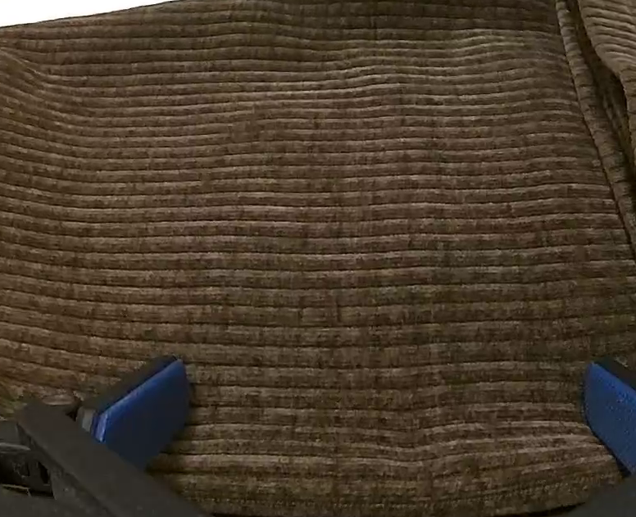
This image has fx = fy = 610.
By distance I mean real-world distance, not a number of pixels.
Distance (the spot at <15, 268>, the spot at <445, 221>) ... 14.1 cm.
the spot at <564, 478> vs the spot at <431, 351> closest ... The spot at <564, 478>.
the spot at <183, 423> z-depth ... 14.4 cm.
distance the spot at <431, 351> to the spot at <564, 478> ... 4.9 cm.
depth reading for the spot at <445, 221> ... 18.5 cm.
